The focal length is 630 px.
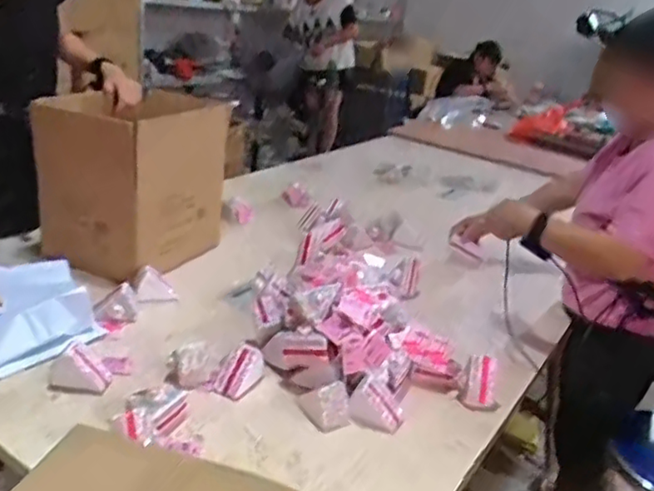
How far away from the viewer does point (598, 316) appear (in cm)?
138.3

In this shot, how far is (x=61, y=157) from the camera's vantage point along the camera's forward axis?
1.269 meters

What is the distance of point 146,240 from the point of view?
1.322 m

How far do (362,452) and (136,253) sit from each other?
64.8cm

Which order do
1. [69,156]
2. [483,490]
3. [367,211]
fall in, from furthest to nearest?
[367,211] → [483,490] → [69,156]

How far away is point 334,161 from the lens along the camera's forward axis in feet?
7.293

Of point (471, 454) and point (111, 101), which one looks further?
point (111, 101)

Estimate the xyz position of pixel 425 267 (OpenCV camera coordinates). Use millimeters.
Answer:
(257, 57, 1634)

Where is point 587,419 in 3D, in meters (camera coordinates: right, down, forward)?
(0.660, 0.442, 1.593)

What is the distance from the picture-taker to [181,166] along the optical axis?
4.425 ft

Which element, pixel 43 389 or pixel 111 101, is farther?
pixel 111 101

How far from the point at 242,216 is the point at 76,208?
0.493 meters

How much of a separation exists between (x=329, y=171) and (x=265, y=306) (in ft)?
3.761

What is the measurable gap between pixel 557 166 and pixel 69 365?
86.53 inches

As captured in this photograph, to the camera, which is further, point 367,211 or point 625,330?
point 367,211

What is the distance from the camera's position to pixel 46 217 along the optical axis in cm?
137.1

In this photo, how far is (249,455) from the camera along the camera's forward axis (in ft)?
3.112

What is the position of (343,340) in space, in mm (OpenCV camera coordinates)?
(27, 157, 1037)

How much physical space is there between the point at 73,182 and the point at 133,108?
258 mm

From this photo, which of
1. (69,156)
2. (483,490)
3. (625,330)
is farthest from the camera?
(483,490)

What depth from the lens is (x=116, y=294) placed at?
1.200 metres

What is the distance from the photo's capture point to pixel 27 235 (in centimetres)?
147.1

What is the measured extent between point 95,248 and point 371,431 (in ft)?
2.410
